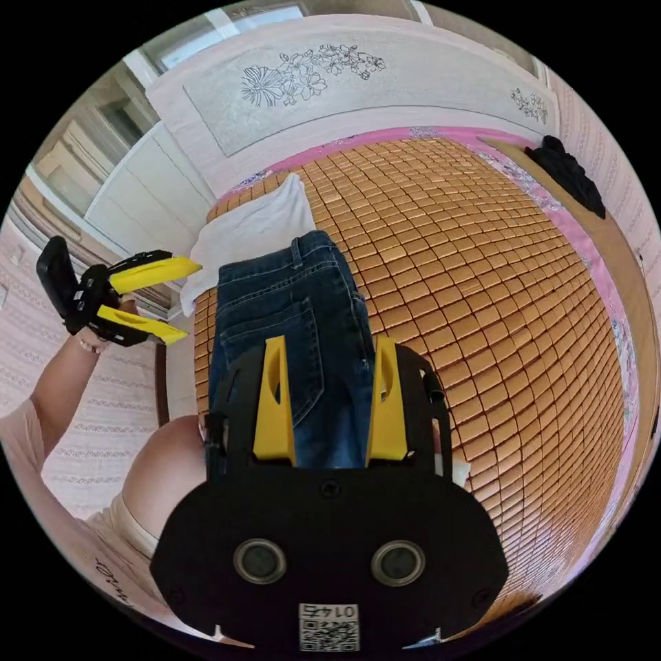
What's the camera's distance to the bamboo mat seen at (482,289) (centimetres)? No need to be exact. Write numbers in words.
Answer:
twenty-five centimetres
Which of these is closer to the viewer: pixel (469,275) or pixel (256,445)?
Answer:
pixel (256,445)
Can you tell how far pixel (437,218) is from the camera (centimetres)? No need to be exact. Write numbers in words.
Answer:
thirty-one centimetres
